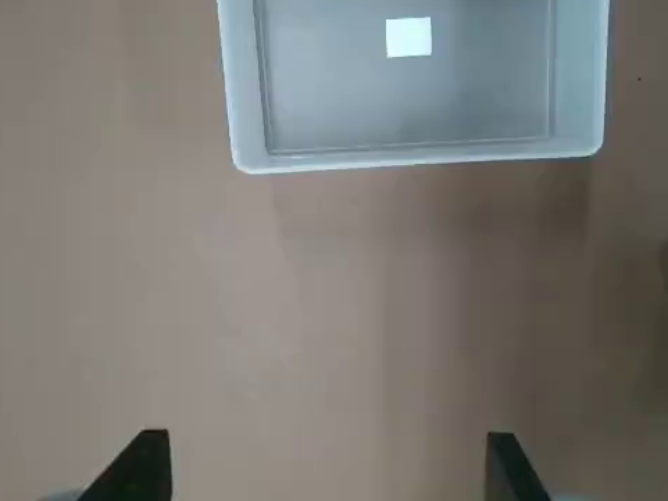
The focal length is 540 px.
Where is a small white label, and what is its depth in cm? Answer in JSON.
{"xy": [408, 35], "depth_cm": 53.9}
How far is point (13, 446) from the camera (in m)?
0.638
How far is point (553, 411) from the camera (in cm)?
61.9
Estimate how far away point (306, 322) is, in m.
0.601
